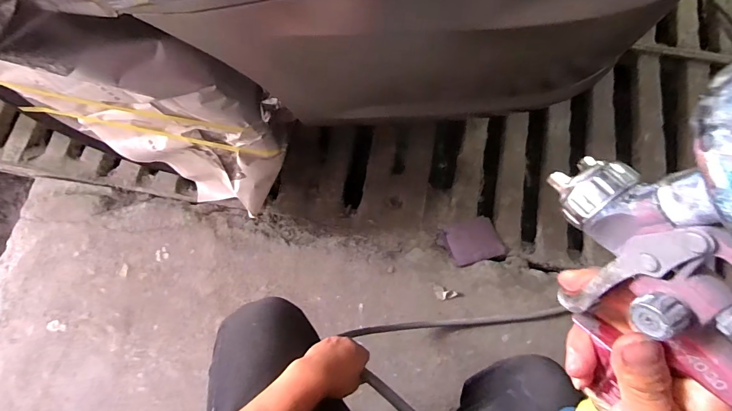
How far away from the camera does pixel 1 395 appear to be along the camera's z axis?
0.846 m

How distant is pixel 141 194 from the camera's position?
1.077 m

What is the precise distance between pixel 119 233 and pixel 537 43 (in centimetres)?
110.5

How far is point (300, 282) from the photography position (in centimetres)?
92.9

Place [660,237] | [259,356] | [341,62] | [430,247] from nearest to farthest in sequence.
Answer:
[660,237] → [259,356] → [341,62] → [430,247]

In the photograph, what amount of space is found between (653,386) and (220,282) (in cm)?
90.0

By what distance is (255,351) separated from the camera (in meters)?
0.521

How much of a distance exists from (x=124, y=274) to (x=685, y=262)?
107.0 centimetres

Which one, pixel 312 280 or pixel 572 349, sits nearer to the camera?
pixel 572 349

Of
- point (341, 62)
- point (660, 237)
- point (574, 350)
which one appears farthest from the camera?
point (341, 62)

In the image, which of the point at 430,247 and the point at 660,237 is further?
the point at 430,247

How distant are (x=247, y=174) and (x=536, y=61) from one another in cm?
68.0

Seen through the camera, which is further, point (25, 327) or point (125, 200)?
point (125, 200)

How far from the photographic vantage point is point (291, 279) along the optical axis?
3.064ft

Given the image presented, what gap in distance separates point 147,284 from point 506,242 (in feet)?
3.014

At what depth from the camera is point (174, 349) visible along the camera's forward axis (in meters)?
0.873

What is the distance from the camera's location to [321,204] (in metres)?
1.065

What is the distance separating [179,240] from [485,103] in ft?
2.759

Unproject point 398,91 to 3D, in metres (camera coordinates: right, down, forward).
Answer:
(0.082, -0.289, 0.951)

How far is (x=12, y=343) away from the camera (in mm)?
881

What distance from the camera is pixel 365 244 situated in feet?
3.197

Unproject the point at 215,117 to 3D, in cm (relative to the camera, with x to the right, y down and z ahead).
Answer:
(-27.1, -15.8, 67.8)

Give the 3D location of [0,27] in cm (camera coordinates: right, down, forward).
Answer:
(-44.9, -21.9, 46.3)
